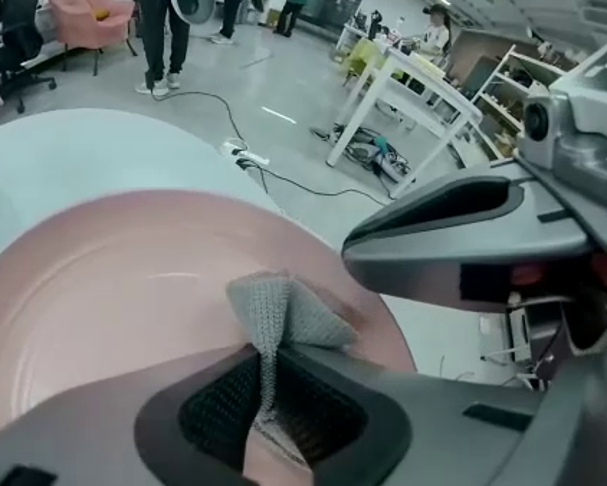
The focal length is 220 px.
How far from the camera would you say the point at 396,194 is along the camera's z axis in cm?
148.7

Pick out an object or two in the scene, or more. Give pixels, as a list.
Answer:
- pink armchair (95, 10)
- grey cloth (288, 309)
- pink plate (75, 312)

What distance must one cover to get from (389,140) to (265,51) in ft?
6.814

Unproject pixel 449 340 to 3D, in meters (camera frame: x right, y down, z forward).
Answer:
(0.902, 0.583, 1.184)

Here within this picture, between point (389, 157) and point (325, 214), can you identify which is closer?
point (325, 214)

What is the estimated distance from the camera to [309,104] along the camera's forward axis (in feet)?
6.047

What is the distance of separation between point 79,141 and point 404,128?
3.093 metres

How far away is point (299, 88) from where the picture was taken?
6.476 ft

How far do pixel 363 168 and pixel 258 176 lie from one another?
87.3cm

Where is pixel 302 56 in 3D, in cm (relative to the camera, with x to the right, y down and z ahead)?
(9.3, -284.0, 273.5)

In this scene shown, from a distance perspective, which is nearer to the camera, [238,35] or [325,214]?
[325,214]

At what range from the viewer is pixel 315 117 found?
1746 millimetres

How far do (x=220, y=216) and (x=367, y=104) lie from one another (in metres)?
1.240

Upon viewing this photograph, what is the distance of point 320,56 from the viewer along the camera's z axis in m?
3.138

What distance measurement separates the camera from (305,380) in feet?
0.267

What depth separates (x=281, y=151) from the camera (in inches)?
51.31

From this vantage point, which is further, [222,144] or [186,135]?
[222,144]

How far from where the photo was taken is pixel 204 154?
0.172 m
